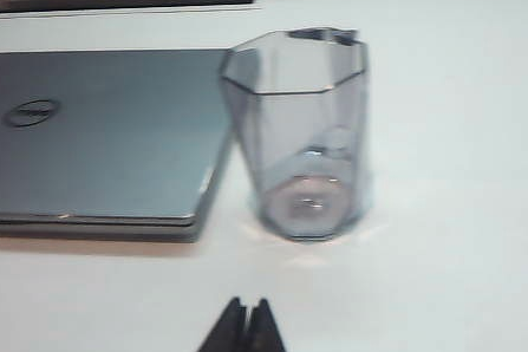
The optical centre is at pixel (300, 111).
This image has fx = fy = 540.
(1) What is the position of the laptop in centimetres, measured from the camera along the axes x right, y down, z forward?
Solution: [-14.0, 2.4, 37.8]
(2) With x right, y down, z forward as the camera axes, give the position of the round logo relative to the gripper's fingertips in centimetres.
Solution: [-20.3, -3.5, 32.7]
